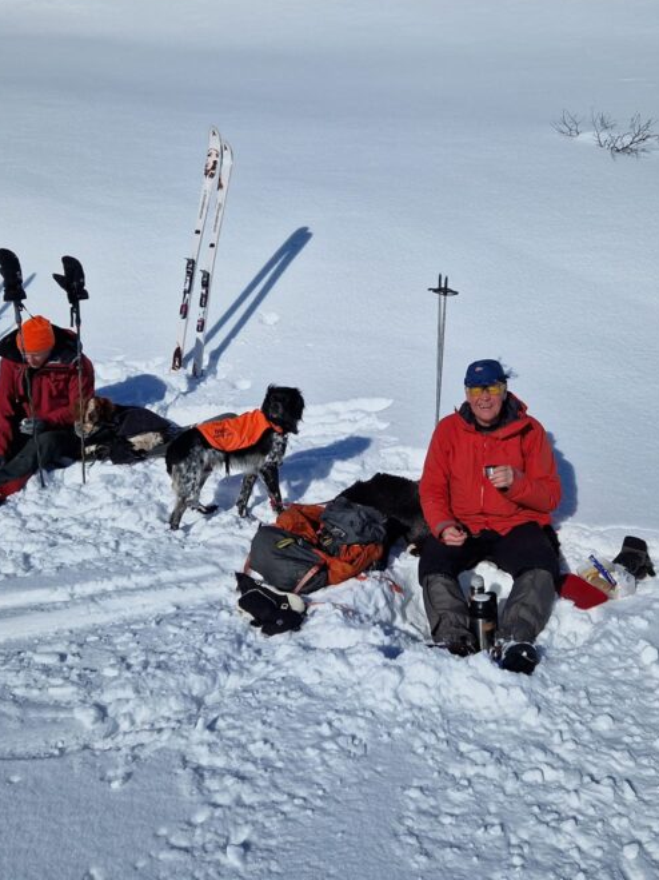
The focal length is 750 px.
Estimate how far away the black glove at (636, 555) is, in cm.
407.4
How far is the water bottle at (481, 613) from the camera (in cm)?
364.8
